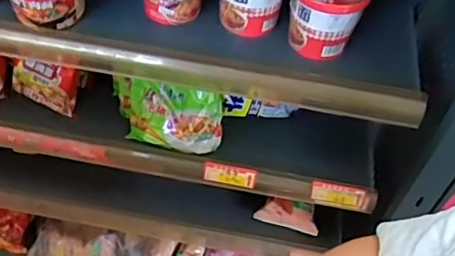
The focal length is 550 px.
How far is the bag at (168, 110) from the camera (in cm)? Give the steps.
Edges: (114, 93), (223, 113)
Physical size ≈ 20.5 cm
Apparent size = √((223 − 114)² + (113 − 93)²) = 111 px
Depth = focal length × physical size / apparent size = 550 × 20.5 / 111 = 101.6 cm
